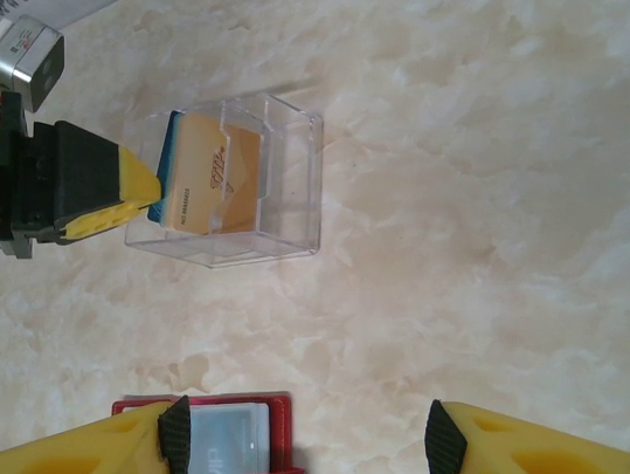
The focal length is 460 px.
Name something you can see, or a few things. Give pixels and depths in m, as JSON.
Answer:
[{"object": "wallet", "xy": [227, 457], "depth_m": 0.283}, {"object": "tan card", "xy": [216, 176], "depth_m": 0.313}, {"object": "blue card", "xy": [166, 164], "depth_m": 0.309}]

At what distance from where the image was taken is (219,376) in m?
0.317

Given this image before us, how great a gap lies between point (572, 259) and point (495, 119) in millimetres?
95

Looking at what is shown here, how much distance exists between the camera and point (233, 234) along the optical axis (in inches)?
11.51

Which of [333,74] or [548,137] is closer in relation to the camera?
[548,137]

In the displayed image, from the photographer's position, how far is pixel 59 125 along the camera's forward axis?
253mm

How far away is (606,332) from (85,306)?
15.73 inches

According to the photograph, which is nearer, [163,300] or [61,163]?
[61,163]

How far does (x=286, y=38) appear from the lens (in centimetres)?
38.9

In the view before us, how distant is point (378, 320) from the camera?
10.79 inches

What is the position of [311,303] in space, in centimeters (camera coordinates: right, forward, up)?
(-0.2, 29.9, -4.4)

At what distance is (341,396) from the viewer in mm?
270

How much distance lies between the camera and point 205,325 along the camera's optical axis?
0.338m

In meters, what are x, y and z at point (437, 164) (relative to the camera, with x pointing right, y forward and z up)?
(0.076, 0.286, 0.044)

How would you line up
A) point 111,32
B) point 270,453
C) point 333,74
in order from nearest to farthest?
1. point 270,453
2. point 333,74
3. point 111,32

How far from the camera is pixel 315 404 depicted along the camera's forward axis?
0.907ft

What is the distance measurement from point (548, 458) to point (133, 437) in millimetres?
65

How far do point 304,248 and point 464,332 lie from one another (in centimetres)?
11.7
